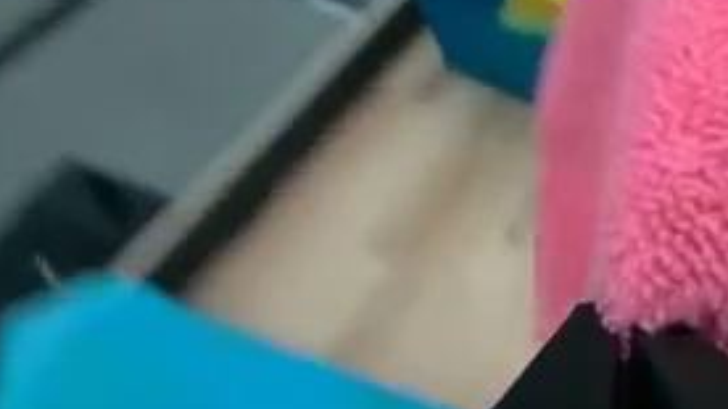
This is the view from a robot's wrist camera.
How do point 51,267 and point 457,331 compare, which is closer to the camera?
1: point 457,331
2: point 51,267
-> 1
How far off is point 491,220 from whoever took this picture?
1: 0.801 m
2: 0.499 m
-> 2
What distance separates point 72,30 from the camera?
1: 2.035 m
2: 4.455 m
3: 0.424 m
4: 0.929 m
-> 1
Find the real distance, not the image one, between point 72,30 and point 576,354.
1: 0.485 m
2: 1.007 m
3: 4.352 m
4: 2.094 m
-> 4
depth of point 43,236
1: 1.372 m
2: 0.899 m
3: 2.093 m
-> 2
